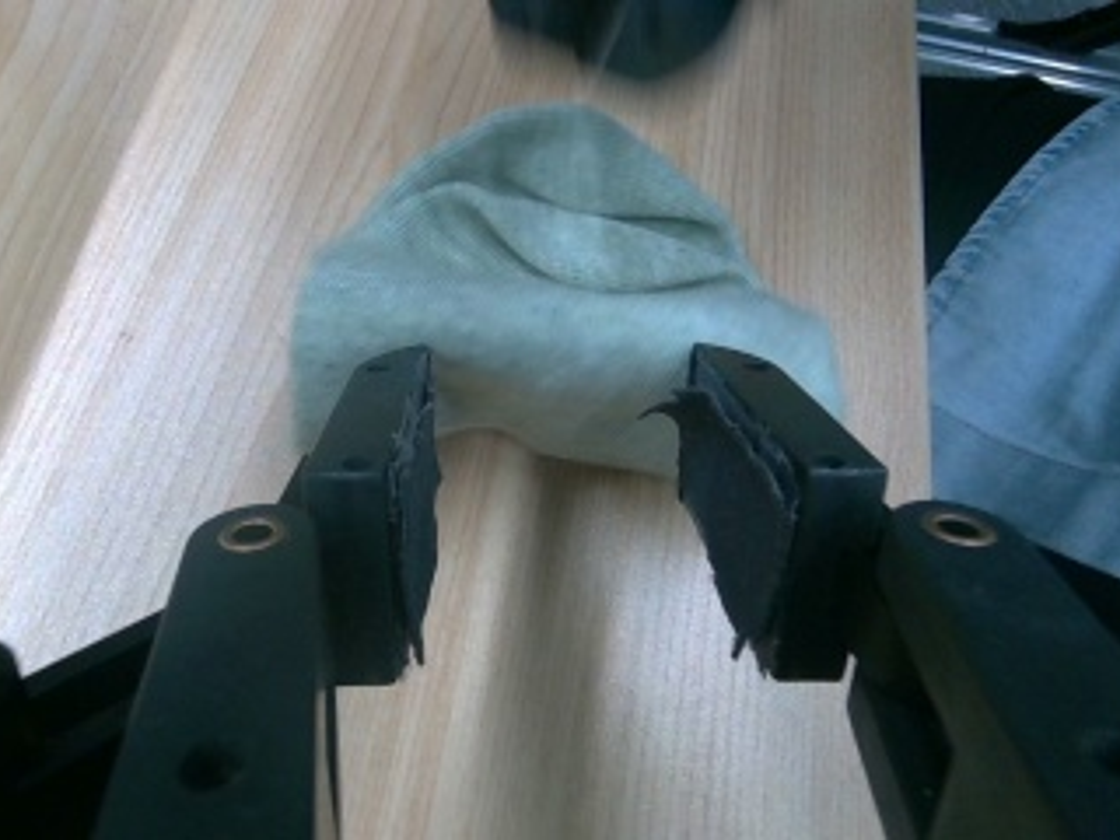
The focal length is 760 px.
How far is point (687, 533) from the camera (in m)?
0.141
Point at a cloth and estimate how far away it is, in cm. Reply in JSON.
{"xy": [540, 253], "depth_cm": 12.6}
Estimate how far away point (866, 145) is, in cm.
17.5
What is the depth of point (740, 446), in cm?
8.4
